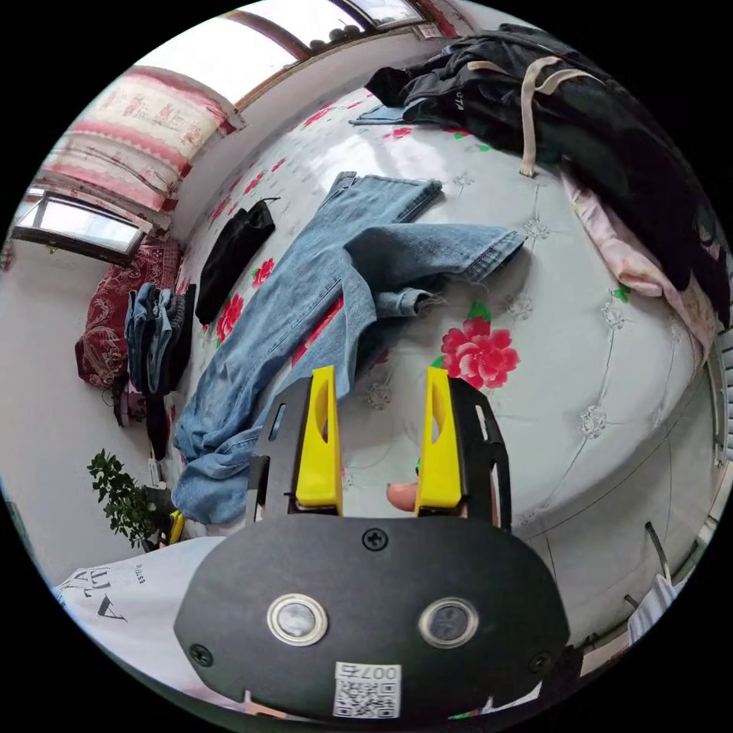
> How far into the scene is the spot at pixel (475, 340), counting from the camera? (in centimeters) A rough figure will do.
21 cm
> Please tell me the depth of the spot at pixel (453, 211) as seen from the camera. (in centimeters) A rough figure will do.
23 cm
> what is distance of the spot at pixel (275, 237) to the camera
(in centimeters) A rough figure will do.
44 cm
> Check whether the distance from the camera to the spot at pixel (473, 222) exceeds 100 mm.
Yes
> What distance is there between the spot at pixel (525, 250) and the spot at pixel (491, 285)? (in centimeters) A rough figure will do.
7 cm
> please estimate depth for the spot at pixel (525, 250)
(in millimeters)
187 mm
